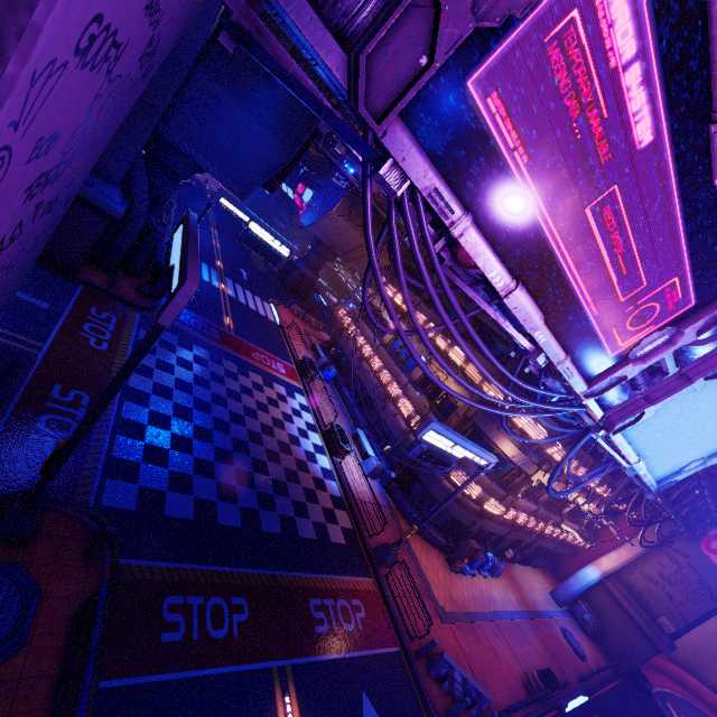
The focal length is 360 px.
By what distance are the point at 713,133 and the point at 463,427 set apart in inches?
735

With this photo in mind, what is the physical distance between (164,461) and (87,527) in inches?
139

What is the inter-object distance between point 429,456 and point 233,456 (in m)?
8.28

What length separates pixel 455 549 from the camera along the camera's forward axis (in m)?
21.6

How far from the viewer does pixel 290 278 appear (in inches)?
1773

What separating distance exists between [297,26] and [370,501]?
60.4ft

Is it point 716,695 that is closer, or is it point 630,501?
point 630,501

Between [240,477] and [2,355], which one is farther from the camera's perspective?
[240,477]

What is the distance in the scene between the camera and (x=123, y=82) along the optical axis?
363 cm

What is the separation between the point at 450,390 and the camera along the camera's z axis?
7.72m

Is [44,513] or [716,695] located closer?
[44,513]

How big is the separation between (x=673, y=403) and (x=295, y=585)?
12.6 metres

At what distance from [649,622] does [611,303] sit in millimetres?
35151

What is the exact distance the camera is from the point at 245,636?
1009 centimetres

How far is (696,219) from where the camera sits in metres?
4.88

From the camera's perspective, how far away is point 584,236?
4652mm

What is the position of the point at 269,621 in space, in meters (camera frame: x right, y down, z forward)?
(-2.72, 8.01, 10.93)

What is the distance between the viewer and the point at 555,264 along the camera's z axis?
15.9ft

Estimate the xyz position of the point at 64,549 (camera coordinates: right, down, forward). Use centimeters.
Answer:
(-697, 452, 849)

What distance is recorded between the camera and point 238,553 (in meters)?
11.9

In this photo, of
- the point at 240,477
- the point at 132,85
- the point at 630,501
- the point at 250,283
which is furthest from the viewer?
the point at 250,283

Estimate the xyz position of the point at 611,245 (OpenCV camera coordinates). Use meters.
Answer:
(3.42, -1.53, 4.86)

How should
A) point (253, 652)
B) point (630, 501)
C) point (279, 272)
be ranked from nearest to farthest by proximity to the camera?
point (253, 652) < point (630, 501) < point (279, 272)
